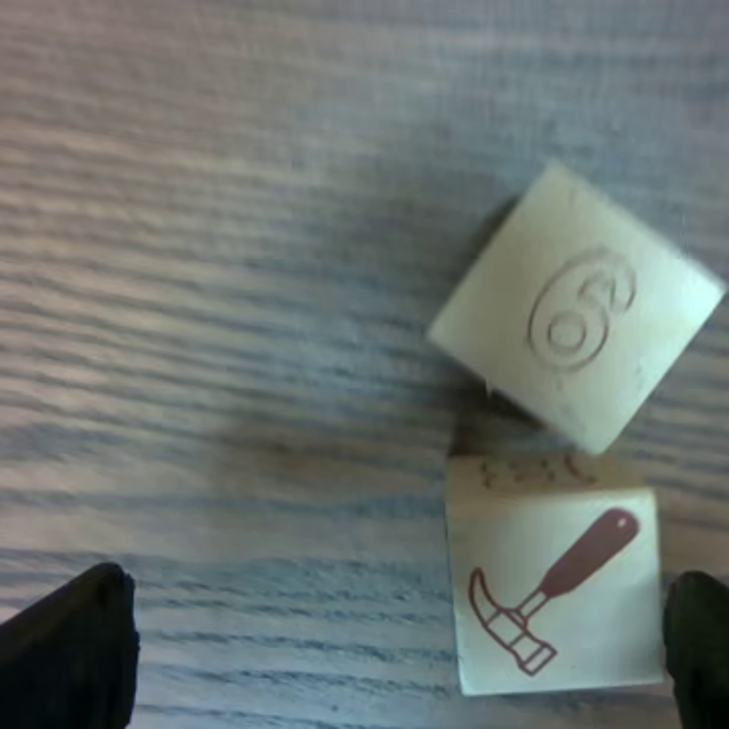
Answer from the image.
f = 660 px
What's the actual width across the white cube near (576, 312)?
About 2.9 centimetres
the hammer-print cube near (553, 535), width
About 2.9 centimetres
